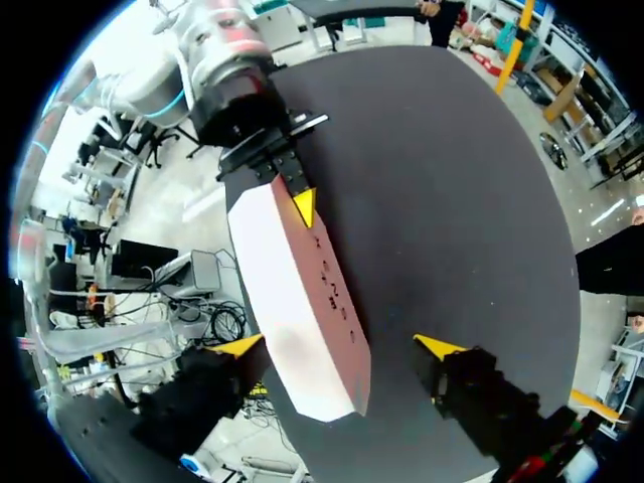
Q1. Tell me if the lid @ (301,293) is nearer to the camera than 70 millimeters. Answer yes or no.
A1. No

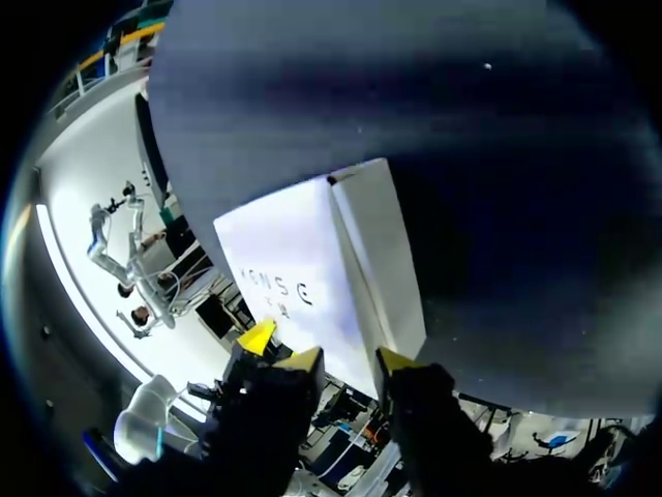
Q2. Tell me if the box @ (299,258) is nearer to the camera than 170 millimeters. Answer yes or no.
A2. Yes

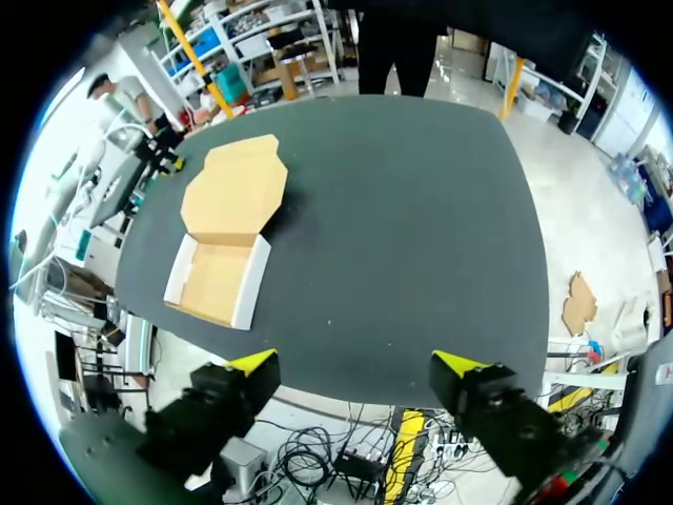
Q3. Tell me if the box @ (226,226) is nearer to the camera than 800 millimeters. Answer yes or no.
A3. Yes

